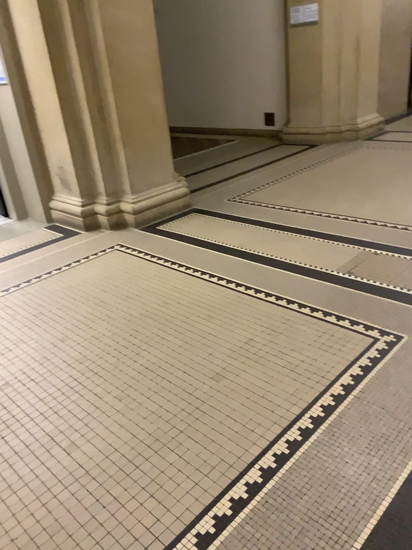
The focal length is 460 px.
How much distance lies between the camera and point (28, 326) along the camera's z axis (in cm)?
269

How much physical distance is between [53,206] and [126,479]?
127 inches

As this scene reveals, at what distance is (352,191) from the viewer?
14.3ft

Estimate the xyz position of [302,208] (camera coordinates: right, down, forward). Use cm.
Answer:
(88, -55, 411)

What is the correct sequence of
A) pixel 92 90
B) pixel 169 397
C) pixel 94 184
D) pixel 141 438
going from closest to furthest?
pixel 141 438, pixel 169 397, pixel 92 90, pixel 94 184

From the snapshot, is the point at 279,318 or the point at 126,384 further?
the point at 279,318

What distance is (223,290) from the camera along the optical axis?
9.39 ft

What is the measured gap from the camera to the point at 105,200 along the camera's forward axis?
4191mm

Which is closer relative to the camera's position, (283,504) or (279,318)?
(283,504)

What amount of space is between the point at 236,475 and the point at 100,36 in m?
3.41

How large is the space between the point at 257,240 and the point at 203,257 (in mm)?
483

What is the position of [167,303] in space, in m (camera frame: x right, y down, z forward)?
(-0.23, 0.21, 2.79)

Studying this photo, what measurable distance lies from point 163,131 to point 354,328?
8.75ft

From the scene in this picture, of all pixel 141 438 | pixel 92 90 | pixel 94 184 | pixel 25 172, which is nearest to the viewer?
pixel 141 438

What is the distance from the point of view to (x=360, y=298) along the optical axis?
2.61m

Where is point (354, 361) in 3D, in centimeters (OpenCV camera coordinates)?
(68, 42, 208)

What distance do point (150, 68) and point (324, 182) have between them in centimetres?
203

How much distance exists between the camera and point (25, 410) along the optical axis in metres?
2.01

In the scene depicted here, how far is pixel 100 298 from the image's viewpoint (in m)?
2.93

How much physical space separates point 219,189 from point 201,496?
3.70m

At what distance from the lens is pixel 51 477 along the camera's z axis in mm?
1664

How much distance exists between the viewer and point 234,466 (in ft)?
5.39

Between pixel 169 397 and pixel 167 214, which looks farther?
pixel 167 214
